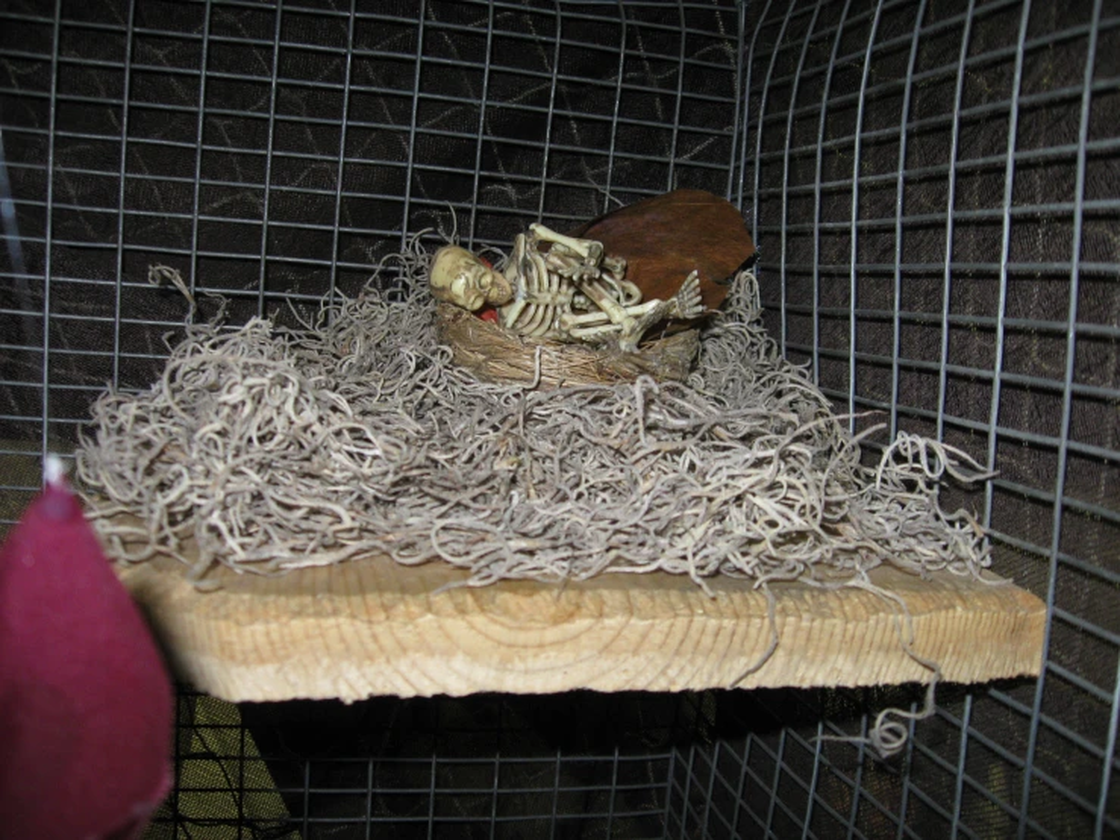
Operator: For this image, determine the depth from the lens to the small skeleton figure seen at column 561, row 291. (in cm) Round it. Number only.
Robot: 32
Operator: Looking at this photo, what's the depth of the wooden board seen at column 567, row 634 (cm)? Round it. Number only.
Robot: 24
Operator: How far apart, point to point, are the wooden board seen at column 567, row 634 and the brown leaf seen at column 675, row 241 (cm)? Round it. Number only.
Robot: 14
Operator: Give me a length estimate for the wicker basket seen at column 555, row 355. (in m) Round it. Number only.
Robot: 0.07
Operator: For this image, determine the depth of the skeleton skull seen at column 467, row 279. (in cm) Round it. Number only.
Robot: 31
